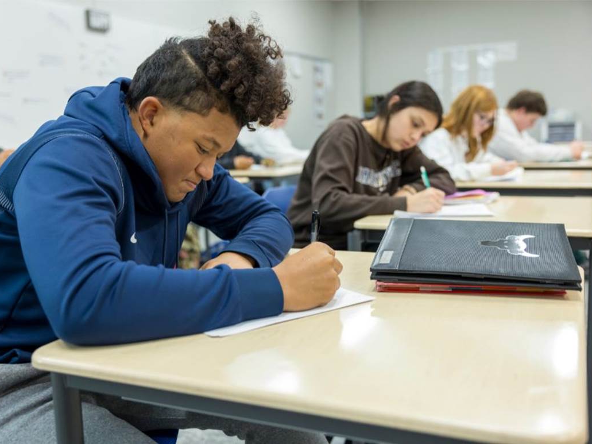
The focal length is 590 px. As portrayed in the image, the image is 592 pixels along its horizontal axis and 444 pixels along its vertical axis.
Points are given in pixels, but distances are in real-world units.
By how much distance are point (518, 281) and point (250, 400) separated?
0.52m

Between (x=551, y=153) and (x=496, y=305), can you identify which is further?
(x=551, y=153)

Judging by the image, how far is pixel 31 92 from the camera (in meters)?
3.46

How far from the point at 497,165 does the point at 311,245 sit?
2100 millimetres

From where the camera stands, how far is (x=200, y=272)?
81 cm

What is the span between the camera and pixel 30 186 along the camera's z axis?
805mm

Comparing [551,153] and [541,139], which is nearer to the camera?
[551,153]

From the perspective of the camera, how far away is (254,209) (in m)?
1.35

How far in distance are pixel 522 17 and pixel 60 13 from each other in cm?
531

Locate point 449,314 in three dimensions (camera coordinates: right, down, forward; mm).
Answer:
(228, 138, 880)

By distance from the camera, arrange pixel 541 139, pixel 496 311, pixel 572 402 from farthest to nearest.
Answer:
pixel 541 139 > pixel 496 311 > pixel 572 402

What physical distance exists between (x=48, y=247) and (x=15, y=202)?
0.12 m

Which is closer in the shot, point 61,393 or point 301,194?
point 61,393

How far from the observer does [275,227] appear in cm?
126

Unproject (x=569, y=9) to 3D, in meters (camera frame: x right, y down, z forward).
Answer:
(3.06, -2.38, 6.63)

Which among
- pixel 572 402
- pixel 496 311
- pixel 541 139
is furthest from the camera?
pixel 541 139

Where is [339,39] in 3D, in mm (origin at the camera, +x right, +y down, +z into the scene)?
(559, -2366, 7670)

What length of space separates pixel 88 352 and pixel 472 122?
2777 mm

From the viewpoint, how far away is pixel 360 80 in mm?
7618

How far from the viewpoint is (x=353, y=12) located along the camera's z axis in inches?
299

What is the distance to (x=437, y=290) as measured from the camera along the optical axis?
998 millimetres

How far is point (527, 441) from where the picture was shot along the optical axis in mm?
524

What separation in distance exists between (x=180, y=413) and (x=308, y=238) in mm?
1153
